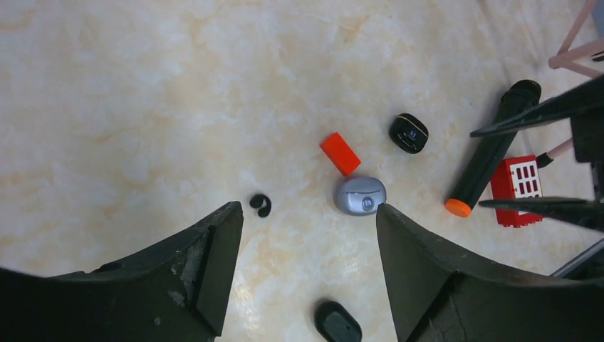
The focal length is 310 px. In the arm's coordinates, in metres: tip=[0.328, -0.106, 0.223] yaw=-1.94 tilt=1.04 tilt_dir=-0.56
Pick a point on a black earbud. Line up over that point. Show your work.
Black earbud: pixel (258, 201)
Spot straight below the gripper: (247, 213)
Gap right in the picture ~ 0.012 m
Gap up in the picture ~ 0.014 m
Picture right, in the arm's axes = (cos(yaw), sin(yaw)) = (cos(-1.94), sin(-1.94)) = (-0.361, -0.933)
Picture up, in the arm's axes = (-sin(yaw), cos(yaw)) = (0.933, -0.361)
Move = gap right * picture right + gap up * picture up = 0.012 * (-0.361, -0.933) + 0.014 * (0.933, -0.361) = (0.009, -0.016) m
Goal = tip + move = (0.328, -0.106) + (0.009, -0.016) = (0.337, -0.122) m
Distance to move = sqrt(0.009**2 + (-0.016)**2) = 0.018 m
Lined up before moving (within 0.02 m)? 0.018 < 0.02, so yes
